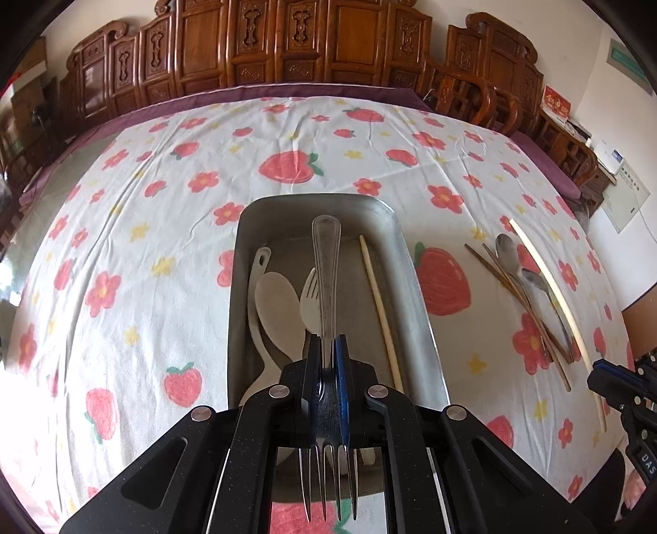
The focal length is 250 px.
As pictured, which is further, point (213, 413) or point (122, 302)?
point (122, 302)

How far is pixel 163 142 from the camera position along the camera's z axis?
1.128 ft

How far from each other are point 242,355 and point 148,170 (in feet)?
1.16

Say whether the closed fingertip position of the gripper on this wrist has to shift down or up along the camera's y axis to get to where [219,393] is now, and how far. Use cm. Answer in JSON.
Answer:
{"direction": "down", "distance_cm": 5.0}

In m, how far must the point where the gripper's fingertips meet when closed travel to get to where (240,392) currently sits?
0.06

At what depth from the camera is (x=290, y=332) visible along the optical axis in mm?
179

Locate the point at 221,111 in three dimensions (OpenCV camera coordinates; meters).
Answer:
(-0.225, -0.354, 0.411)

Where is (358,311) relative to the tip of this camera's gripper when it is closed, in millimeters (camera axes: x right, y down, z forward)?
(25, -8, 74)

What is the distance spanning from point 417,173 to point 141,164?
44.8cm

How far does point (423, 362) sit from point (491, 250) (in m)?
0.19

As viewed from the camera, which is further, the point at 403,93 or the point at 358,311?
the point at 403,93

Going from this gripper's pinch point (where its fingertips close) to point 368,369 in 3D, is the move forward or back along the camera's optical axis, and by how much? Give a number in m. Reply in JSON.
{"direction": "back", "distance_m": 0.035}

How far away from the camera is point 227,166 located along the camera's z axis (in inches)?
11.79

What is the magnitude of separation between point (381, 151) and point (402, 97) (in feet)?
2.59

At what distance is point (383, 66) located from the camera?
826 millimetres

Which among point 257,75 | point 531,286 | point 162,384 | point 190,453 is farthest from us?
point 257,75

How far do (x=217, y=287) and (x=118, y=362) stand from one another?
123 mm

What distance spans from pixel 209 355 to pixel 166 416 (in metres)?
0.07

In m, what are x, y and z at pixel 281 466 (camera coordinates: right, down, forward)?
(-0.032, 0.126, 0.135)

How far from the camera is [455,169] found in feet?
1.15

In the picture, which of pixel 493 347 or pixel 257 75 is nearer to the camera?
pixel 493 347

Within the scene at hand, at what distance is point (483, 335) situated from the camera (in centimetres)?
20.3

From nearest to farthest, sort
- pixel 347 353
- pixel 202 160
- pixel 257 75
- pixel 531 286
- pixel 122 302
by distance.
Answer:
pixel 347 353
pixel 122 302
pixel 531 286
pixel 202 160
pixel 257 75

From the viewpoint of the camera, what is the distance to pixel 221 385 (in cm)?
16.6

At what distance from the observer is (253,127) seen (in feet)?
1.20

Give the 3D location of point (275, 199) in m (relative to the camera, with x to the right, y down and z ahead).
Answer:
(-0.043, -0.065, 0.195)

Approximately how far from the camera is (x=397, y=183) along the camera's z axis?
0.999 feet
